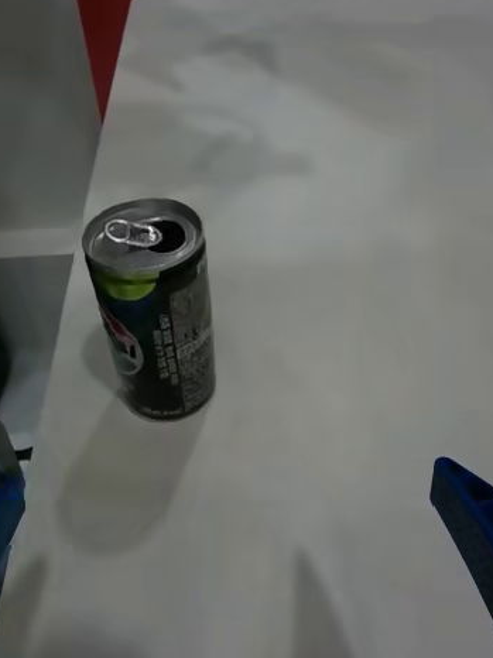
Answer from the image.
the depth at the point at [54, 50]?
38.0 inches
the depth at the point at [143, 569]?
9.1 inches
the depth at the point at [164, 605]?
8.7 inches
the depth at the point at [242, 360]?
12.5 inches
